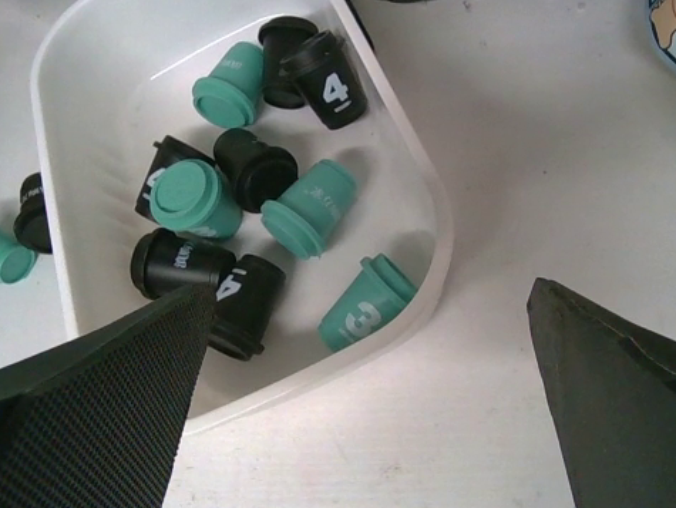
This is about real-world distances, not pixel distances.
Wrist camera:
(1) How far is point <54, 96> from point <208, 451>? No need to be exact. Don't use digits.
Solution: one hundred ninety-nine millimetres
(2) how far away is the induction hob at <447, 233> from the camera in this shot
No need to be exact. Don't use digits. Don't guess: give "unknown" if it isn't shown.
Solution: unknown
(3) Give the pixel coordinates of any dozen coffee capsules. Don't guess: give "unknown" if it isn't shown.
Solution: <315, 208>
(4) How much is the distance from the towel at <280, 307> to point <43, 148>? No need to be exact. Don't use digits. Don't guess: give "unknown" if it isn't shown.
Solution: unknown
